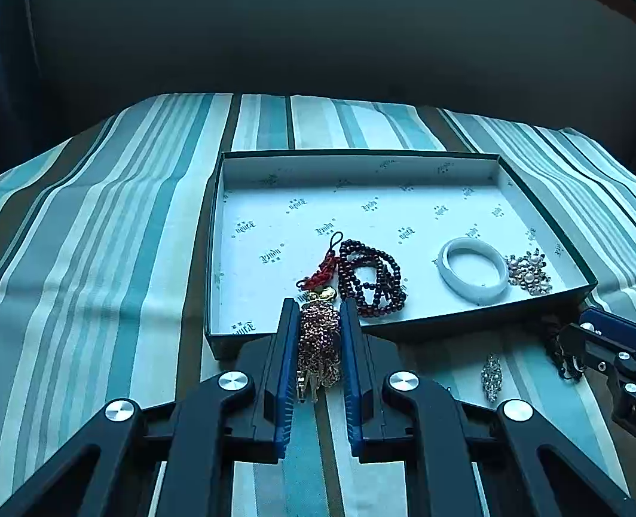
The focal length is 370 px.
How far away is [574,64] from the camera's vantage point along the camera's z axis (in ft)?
2.456

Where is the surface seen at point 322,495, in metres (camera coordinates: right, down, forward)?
(0.003, 0.142, 0.187)

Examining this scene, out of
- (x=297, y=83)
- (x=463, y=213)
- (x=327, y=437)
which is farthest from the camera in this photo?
(x=297, y=83)

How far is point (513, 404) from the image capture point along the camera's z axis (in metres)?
0.066

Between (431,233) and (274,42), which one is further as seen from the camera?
(274,42)

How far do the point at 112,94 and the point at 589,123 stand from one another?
1396mm

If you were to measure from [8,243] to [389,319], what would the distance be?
0.381 metres

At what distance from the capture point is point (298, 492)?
187 mm

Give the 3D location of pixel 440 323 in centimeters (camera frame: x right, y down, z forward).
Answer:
(8.5, 4.7, 24.6)

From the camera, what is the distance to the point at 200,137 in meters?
0.474

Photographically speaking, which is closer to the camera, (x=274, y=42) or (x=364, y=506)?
(x=364, y=506)

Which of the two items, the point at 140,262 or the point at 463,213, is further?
the point at 463,213

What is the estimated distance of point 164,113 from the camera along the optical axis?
1.702 ft

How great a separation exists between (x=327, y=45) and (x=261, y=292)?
658 mm

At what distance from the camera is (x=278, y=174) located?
14.86 inches

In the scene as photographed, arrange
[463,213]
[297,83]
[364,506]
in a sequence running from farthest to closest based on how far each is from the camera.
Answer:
[297,83] → [463,213] → [364,506]

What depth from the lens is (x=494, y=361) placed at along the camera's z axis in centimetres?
25.1

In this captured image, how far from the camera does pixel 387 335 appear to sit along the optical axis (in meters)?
0.243

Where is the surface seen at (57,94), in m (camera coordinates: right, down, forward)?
(-0.669, -0.397, 0.693)

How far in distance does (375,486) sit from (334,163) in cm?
30.6

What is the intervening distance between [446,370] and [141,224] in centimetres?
29.6

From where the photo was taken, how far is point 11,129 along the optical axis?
538 millimetres

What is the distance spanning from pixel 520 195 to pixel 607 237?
0.151m
